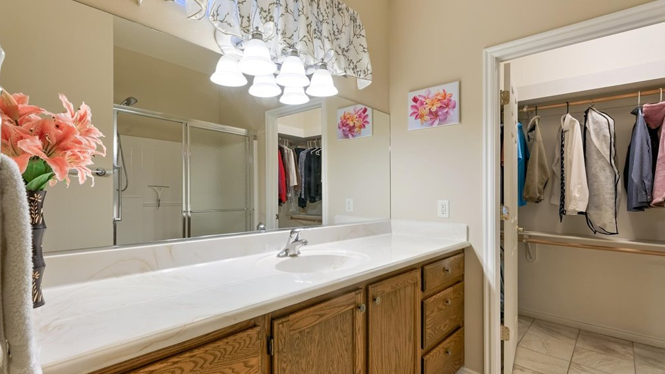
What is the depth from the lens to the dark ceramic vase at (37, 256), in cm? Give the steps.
Opposite edges: (36, 190), (36, 308)
Physical span across the line of sight ≈ 26.2 cm
Apparent span = 308 − 190 = 118 px
Focal length ≈ 330 px
Distance = focal length × physical span ÷ apparent span = 330 × 26.2 ÷ 118 = 73.3 cm
